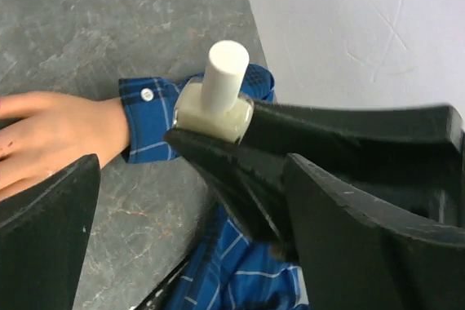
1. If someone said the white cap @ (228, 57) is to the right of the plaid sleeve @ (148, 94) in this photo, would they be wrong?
no
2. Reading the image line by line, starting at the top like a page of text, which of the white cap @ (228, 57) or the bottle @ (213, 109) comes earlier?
the white cap
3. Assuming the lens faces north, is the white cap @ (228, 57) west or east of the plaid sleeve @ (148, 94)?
east
